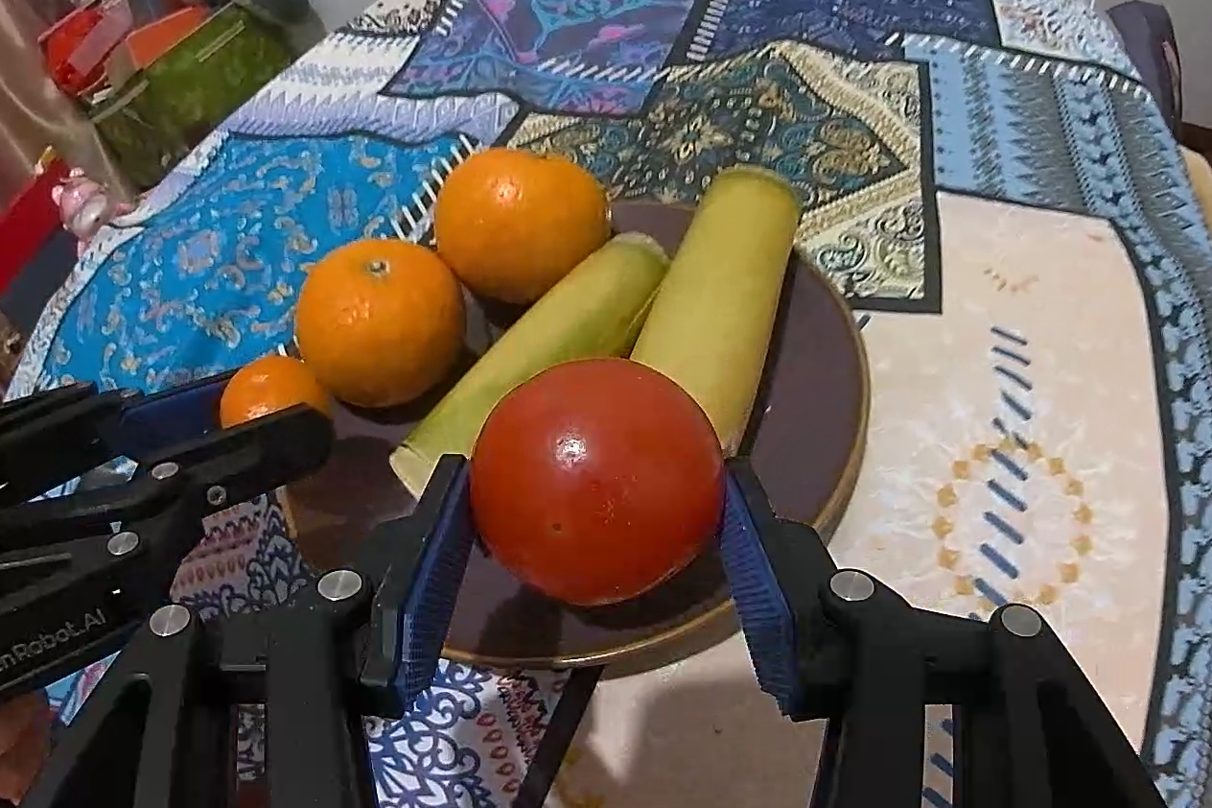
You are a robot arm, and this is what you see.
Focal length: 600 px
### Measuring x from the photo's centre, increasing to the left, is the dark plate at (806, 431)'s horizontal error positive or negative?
negative

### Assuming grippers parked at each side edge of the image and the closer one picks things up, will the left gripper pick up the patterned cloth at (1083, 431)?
no

